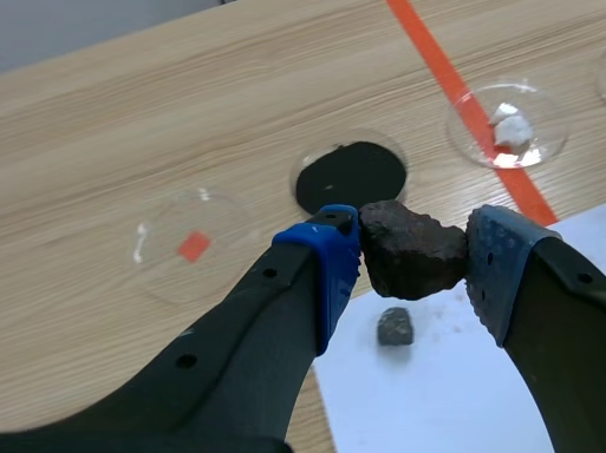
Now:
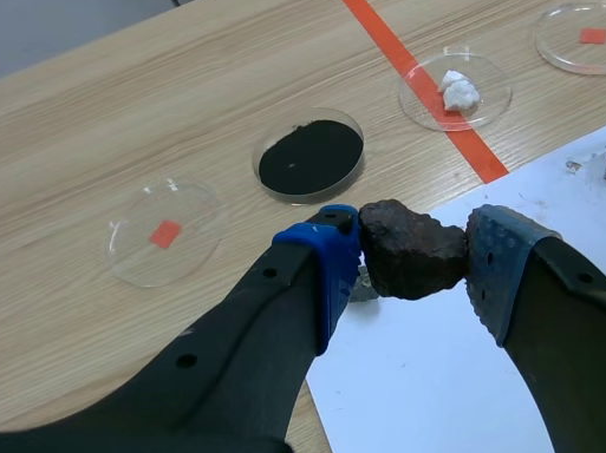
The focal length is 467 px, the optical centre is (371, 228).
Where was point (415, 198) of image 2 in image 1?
hidden
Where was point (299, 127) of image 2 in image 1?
[340, 147]
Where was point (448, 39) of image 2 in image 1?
[503, 67]
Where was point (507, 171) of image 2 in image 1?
[557, 219]
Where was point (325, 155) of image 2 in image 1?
[365, 180]
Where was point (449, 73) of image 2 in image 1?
[502, 106]
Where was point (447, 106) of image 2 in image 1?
[497, 141]
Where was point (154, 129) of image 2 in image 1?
[190, 132]
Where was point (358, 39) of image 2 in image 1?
[408, 57]
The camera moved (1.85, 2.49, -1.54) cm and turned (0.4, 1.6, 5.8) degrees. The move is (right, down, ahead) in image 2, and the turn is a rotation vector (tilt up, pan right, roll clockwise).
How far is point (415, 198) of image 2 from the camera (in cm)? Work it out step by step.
Same point in image 1: hidden, so can't triangulate
Depth ≈ 33.3 cm
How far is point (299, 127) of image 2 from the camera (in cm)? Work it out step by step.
Same point in image 1: (340, 147)
Lens distortion: small
Without the rotation = (340, 147) rotated by (-0.4, -1.6, -5.8) degrees = (319, 154)
Parallax in y = 154 - 127 = 27 px
Pixels from centre = 154 - 228 = -74 px
Depth = (focal length × move down - pixels from centre × move ahead) / parallax = (467 × 2.49 - (-74) × (-1.54)) / 27 = (1162.83 - 113.96) / 27 = 1048.87 / 27 = 38.8 cm
